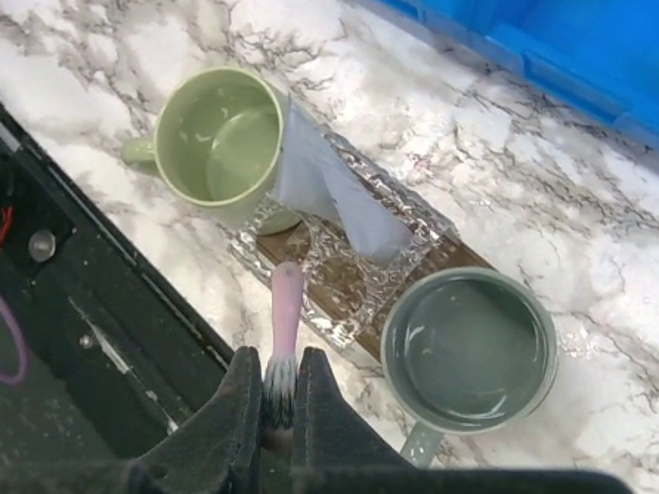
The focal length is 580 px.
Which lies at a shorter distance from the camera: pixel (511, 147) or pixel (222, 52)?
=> pixel (511, 147)
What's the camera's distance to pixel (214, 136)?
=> 445 millimeters
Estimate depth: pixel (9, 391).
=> 525 millimeters
